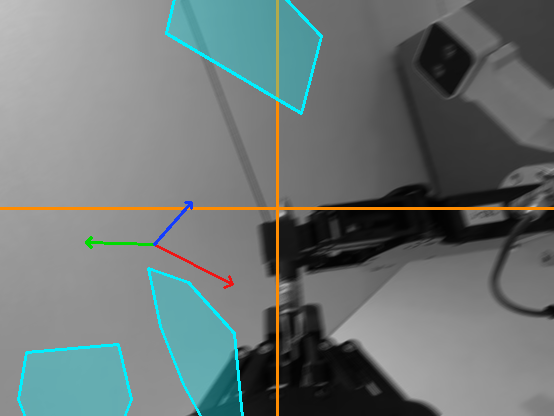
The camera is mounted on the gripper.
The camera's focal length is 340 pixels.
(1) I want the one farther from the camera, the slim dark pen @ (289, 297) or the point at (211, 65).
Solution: point at (211, 65)
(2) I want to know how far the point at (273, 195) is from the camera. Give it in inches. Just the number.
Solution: 22.9
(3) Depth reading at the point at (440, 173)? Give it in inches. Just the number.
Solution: 35.3
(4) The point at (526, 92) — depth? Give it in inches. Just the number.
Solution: 8.2
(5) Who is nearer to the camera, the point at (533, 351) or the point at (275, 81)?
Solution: point at (533, 351)
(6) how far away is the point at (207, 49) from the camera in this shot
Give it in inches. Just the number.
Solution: 21.3
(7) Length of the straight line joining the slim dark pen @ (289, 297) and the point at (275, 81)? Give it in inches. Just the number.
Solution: 21.2
